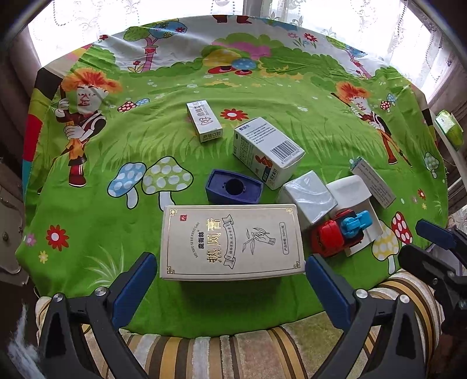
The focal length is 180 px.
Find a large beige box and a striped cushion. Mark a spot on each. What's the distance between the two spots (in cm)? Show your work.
Large beige box: at (208, 242), depth ≈ 11.1 cm
Striped cushion: at (292, 350), depth ≈ 9.2 cm
Difference across the image ≈ 10.2 cm
Depth difference = 11.1 − 9.2 = 1.9 cm
Straight-line distance = √(difference across the image² + depth difference²) = √(10.2² + 1.9²) = 10.4 cm
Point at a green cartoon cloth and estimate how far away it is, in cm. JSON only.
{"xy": [116, 117], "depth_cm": 23.5}
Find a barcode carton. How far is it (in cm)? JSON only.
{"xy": [261, 146], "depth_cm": 16.5}
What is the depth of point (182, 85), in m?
0.28
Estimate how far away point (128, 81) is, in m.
0.26
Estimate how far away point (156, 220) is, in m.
0.17
